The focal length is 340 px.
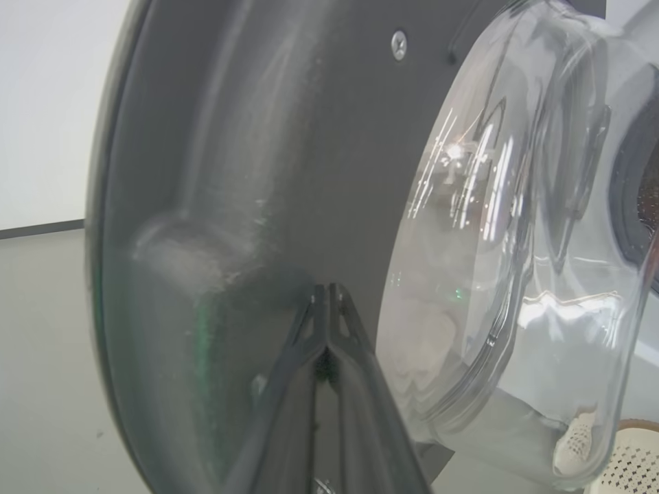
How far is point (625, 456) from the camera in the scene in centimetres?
46.5

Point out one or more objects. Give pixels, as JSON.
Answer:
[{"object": "door", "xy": [245, 137]}]

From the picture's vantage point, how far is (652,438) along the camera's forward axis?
1.432 feet

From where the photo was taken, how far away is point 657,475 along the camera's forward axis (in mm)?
451

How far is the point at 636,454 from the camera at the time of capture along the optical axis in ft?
1.50

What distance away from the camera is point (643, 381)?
17.27 inches
